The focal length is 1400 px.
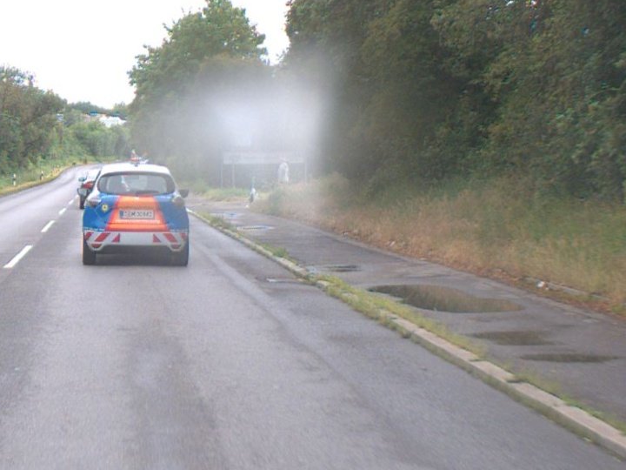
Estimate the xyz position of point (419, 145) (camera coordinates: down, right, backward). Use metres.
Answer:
(-1.77, 2.20, -29.64)

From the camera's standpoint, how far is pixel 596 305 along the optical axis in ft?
49.2

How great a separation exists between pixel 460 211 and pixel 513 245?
4.37m

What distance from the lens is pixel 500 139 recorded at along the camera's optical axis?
2546 cm

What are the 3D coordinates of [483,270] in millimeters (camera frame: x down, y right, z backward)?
(450, 2295, -19478)

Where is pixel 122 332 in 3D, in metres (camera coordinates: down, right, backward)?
(0.86, -1.74, -12.77)

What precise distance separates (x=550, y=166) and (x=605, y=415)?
13.1 m

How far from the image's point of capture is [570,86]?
21581mm

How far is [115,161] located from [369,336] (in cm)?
1011

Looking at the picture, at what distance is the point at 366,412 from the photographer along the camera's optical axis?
29.8ft

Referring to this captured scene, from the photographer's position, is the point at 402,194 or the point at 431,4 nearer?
the point at 431,4

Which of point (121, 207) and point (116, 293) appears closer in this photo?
point (116, 293)

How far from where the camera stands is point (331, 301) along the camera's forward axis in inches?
636

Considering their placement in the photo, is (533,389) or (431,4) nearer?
(533,389)

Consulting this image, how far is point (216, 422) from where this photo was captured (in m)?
8.47

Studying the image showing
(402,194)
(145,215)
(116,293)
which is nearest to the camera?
(116,293)

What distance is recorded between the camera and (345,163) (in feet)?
123

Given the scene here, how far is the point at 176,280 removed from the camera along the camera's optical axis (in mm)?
18878

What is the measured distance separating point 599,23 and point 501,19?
14.9 ft

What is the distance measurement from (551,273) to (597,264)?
1.06 metres

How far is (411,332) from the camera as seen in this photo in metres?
13.3

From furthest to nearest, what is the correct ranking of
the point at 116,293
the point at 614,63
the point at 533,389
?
the point at 614,63 > the point at 116,293 > the point at 533,389

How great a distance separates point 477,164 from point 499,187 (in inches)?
119
